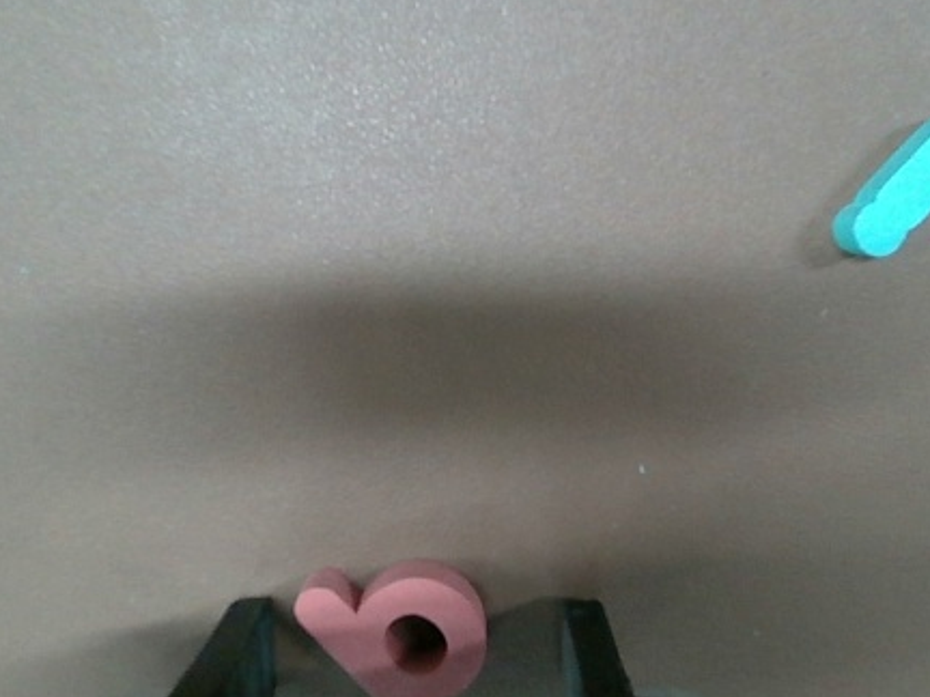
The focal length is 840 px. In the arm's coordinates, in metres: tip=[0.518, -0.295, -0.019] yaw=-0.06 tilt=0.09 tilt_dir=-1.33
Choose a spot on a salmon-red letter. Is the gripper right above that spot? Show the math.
Salmon-red letter: at (397, 633)
Going straight down, the gripper lands at: (415, 643)
Error right in the picture ≈ -0.003 m
Error up in the picture ≈ 0.009 m
Picture right, in the arm's axes = (cos(yaw), sin(yaw)) = (cos(-0.06), sin(-0.06)) = (0.998, -0.060)
Picture up, in the arm's axes = (-sin(yaw), cos(yaw)) = (0.060, 0.998)
Move = error right × picture right + error up × picture up = -0.003 × (0.998, -0.060) + 0.009 × (0.060, 0.998) = (-0.002, 0.009) m
Goal = tip + move = (0.518, -0.295) + (-0.002, 0.009) = (0.516, -0.286) m
Distance to move = √((-0.002)² + 0.009²) = 0.009 m
Lined up (within 0.02 m)? 0.009 < 0.02, so yes
